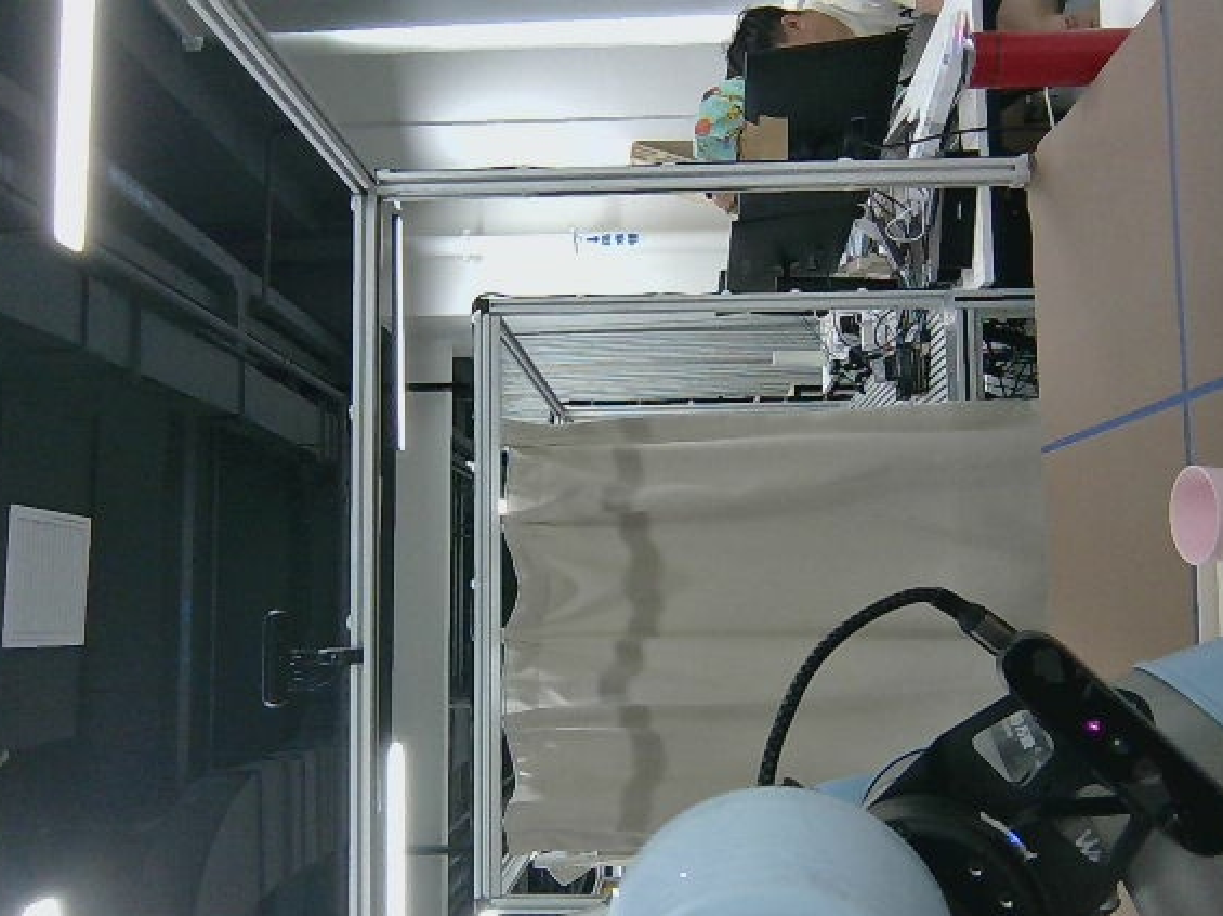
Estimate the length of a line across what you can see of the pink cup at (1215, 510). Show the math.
True size ≈ 6.5 cm
Edge pixels: (1212, 468), (1220, 557)
Size in the image = √((1220 − 1212)² + (557 − 468)²) = 89 px
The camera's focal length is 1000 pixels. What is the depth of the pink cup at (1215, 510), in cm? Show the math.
Depth = focal length × true size ÷ size in the image = 1000 × 6.5 ÷ 89 = 73.0 cm
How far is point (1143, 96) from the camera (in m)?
1.026
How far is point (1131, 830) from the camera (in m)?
0.359
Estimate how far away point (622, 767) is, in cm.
194.2
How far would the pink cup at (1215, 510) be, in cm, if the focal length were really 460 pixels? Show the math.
Depth = focal length × true size ÷ size in the image = 460 × 6.5 ÷ 89 = 33.6 cm
